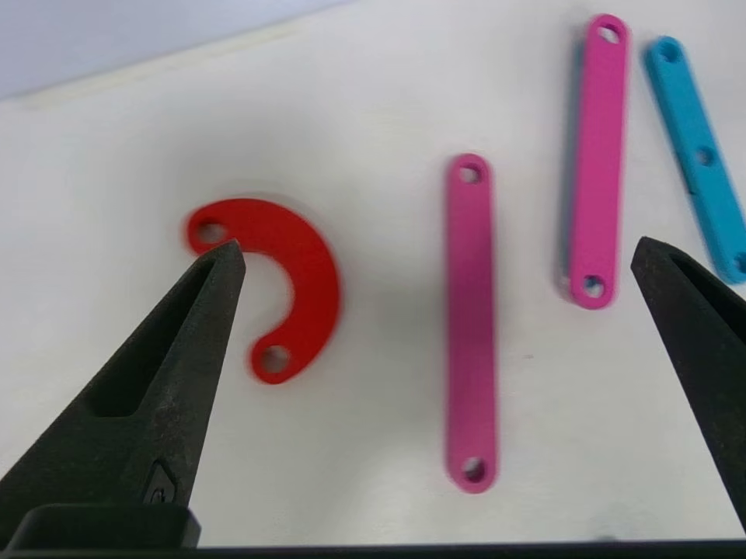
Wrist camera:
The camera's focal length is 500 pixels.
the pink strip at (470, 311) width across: 0.019 meters
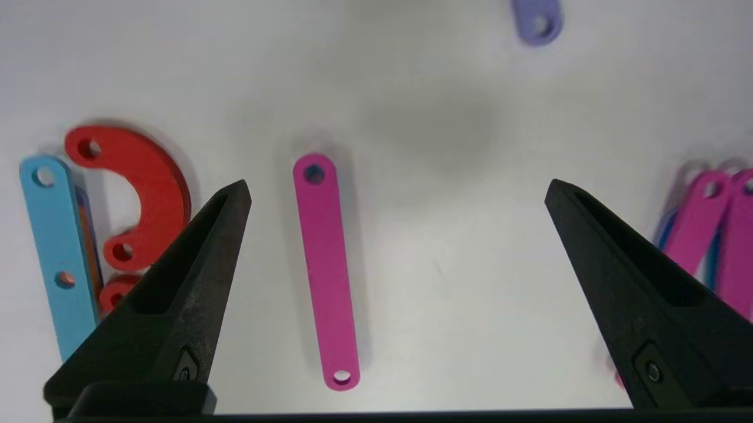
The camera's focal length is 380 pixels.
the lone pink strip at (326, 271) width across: 0.020 meters
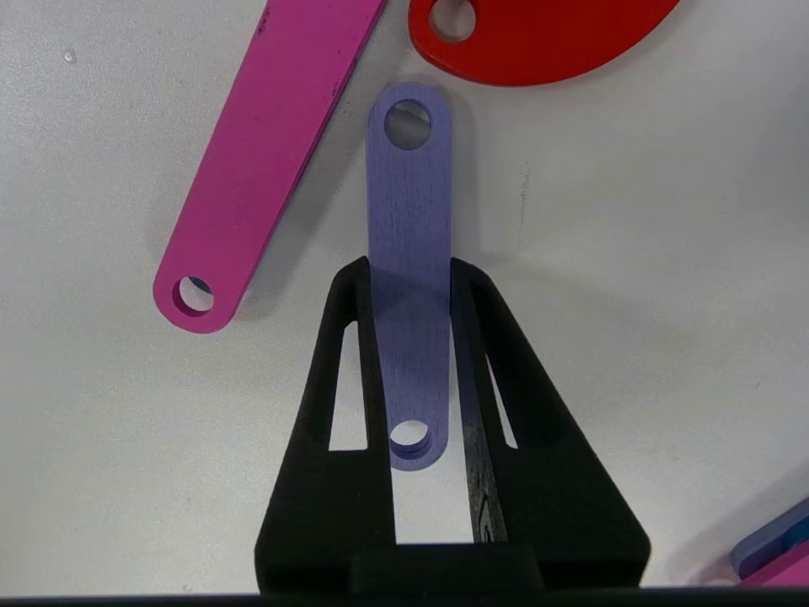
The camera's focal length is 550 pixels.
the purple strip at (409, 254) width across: 0.017 meters
